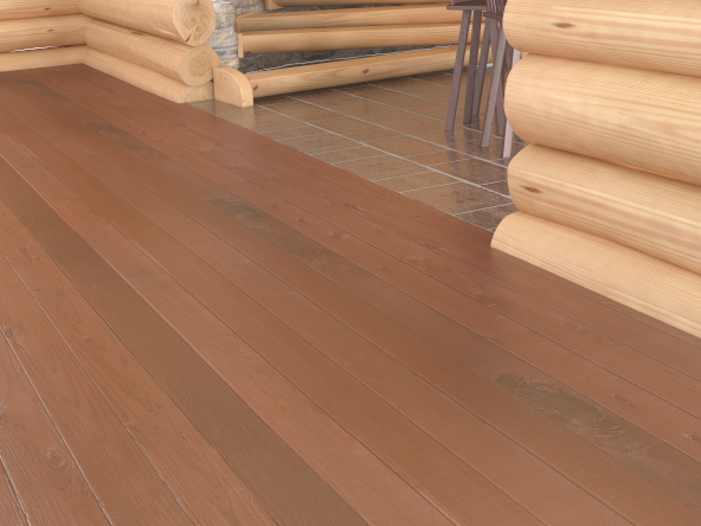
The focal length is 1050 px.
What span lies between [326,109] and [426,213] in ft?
9.74

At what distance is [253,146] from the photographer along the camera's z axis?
7.02m

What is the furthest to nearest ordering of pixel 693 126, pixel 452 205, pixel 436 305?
pixel 452 205, pixel 436 305, pixel 693 126

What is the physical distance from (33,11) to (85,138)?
4.04 m

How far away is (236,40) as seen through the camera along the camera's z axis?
8.77 m

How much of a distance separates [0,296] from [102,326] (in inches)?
25.1

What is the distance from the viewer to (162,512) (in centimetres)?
284

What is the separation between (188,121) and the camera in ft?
26.0

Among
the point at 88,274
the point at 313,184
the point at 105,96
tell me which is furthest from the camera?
the point at 105,96

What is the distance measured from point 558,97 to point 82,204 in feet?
9.11

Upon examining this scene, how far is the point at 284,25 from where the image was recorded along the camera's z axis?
959 cm

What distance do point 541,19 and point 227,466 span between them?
239 cm

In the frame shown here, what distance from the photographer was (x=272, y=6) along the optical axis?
10.0 meters

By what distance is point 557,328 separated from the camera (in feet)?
12.9

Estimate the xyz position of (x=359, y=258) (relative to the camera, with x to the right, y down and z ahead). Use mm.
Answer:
(39, -20, 4766)

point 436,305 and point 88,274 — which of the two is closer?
point 436,305

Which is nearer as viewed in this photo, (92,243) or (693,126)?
(693,126)

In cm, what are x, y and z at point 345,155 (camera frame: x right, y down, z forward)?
(-3, -68, 667)

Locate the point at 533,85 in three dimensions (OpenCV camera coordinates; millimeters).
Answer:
(782, -758, 4507)

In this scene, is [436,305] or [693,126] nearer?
[693,126]

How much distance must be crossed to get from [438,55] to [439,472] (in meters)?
6.86

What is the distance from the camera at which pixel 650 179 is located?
415 centimetres

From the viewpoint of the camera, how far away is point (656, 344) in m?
3.79
